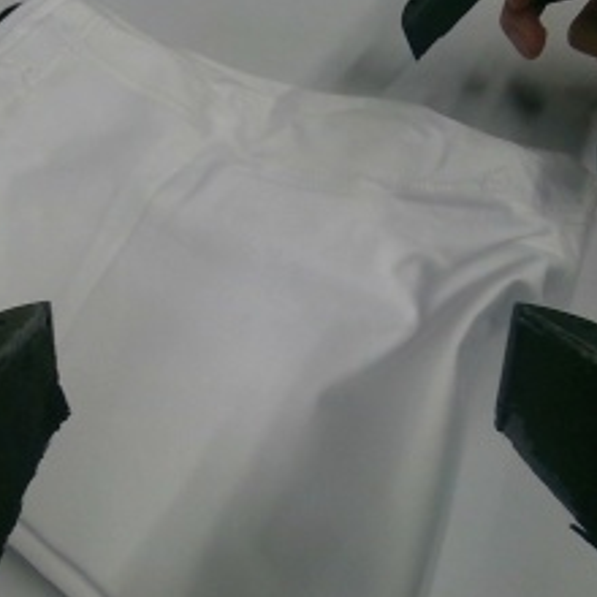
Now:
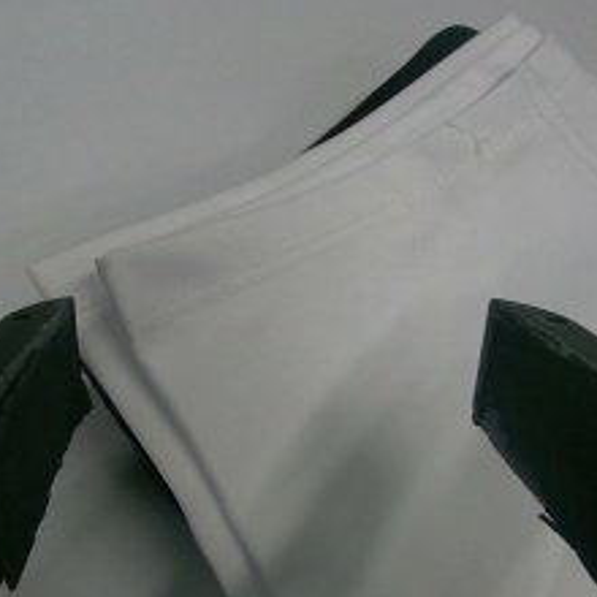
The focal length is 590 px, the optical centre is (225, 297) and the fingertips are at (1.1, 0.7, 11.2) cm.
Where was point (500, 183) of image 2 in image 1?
[46, 99]
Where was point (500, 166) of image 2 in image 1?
[45, 89]
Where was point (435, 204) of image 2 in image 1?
out of view
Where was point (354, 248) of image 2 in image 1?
out of view
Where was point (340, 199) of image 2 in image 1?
out of view
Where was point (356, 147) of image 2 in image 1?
out of view
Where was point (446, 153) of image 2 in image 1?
[0, 84]
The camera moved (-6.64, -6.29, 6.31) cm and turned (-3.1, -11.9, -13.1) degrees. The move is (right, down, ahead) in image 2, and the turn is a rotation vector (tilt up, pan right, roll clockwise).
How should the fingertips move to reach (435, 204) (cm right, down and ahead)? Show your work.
In image 1: out of view, so can't triangulate
Depth ≈ 14.0 cm
Right of the camera = (x - centre x) * depth / focal length = (435 - 225) * 14.0 / 590 = 5.0 cm
Down from the camera = (y - centre y) * depth / focal length = (204 - 297) * 14.0 / 590 = -2.2 cm
From the fingertips = (right, down, depth) - fingertips = (5.0, -2.2, 14.0) - (1.1, 0.7, 11.2) = (3.9, -2.9, 2.8) cm
Between the fingers? no
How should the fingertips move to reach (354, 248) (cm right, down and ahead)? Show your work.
In image 1: out of view, so can't triangulate
Depth ≈ 12.7 cm
Right of the camera = (x - centre x) * depth / focal length = (354 - 225) * 12.7 / 590 = 2.8 cm
Down from the camera = (y - centre y) * depth / focal length = (248 - 297) * 12.7 / 590 = -1.1 cm
From the fingertips = (right, down, depth) - fingertips = (2.8, -1.1, 12.7) - (1.1, 0.7, 11.2) = (1.7, -1.8, 1.5) cm
Between the fingers? no
